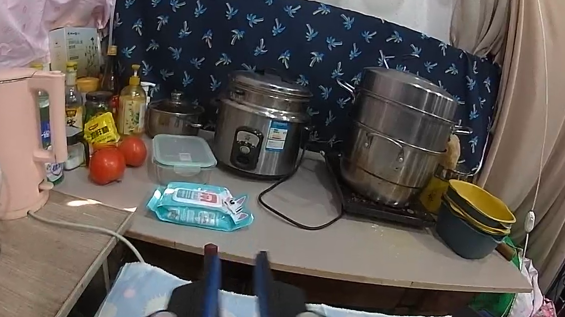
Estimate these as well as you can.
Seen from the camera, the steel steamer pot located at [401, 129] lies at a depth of 632 millimetres.
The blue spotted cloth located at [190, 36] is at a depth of 951 millimetres.
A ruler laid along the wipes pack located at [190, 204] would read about 199 millimetres.
